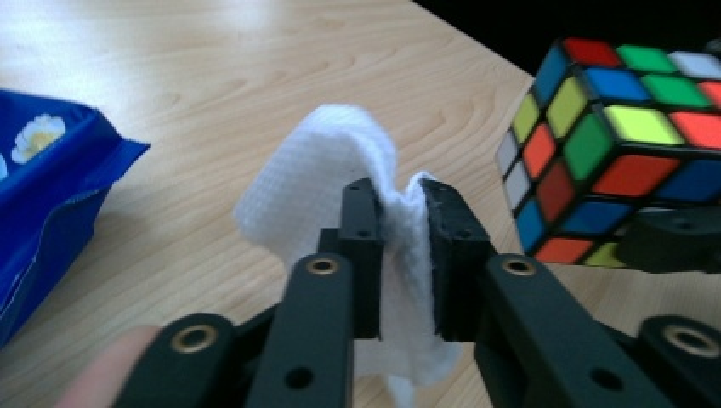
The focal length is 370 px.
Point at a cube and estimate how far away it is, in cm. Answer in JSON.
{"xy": [613, 145], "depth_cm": 9.4}
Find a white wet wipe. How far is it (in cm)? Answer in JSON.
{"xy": [315, 170], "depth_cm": 10.3}
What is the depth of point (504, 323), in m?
0.062
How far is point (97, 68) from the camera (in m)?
0.237
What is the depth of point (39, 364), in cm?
12.6
